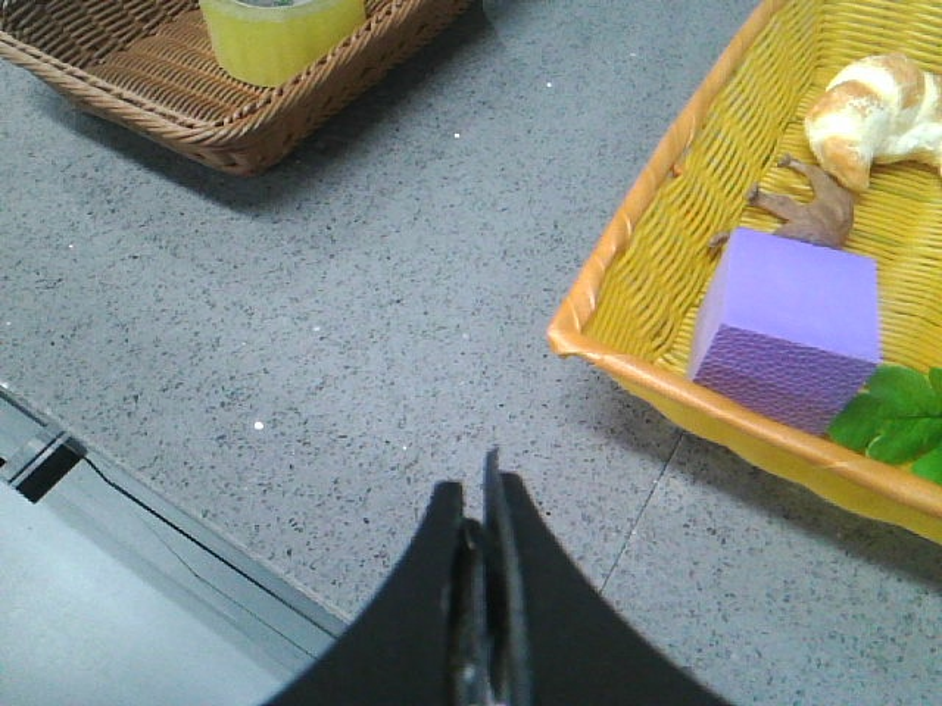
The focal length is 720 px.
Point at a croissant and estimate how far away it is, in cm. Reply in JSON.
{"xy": [877, 113], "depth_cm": 40.5}
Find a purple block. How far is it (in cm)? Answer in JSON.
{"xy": [786, 339], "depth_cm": 28.3}
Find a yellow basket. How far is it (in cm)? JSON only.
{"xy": [626, 316], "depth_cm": 32.9}
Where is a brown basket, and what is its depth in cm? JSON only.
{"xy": [136, 65], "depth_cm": 52.9}
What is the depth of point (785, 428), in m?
0.262
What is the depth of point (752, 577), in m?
0.303
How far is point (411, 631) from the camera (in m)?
0.072
